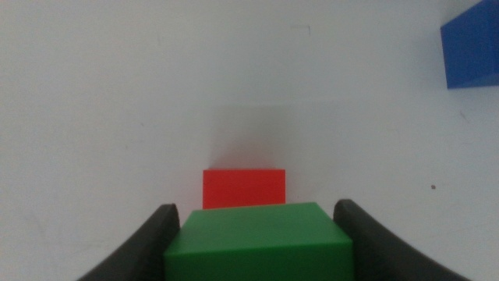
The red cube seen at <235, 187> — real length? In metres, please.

0.039 metres.

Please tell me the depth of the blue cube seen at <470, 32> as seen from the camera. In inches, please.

9.4 inches.

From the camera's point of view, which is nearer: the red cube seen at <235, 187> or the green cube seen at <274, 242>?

The green cube.

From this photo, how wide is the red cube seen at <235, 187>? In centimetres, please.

1.7 centimetres.

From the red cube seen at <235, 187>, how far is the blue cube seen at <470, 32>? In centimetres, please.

19.5 centimetres.

